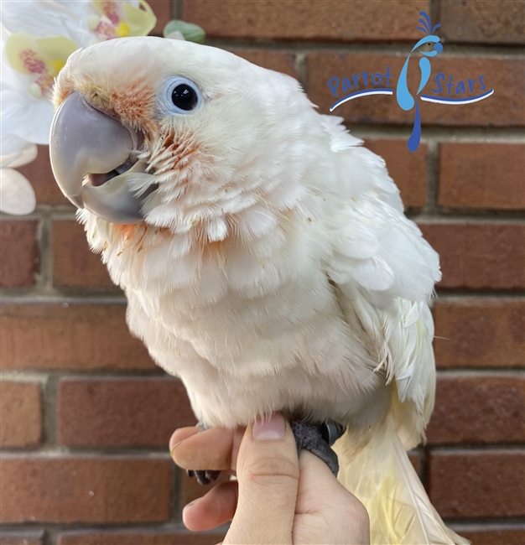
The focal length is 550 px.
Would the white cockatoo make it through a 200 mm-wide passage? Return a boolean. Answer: true
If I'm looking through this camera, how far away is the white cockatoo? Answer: ~199 mm
